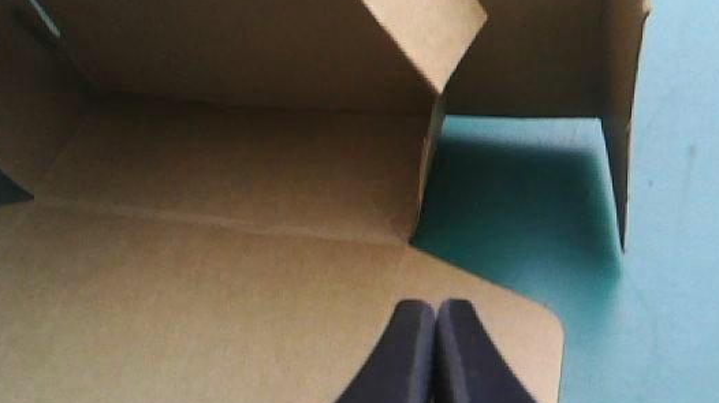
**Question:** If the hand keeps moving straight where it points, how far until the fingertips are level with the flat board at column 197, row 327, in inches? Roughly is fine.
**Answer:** Something like 9 inches.

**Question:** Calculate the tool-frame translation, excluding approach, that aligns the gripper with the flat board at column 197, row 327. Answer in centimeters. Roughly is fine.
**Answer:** It's 13 centimeters to the left and 15 centimeters down in the gripper's frame.

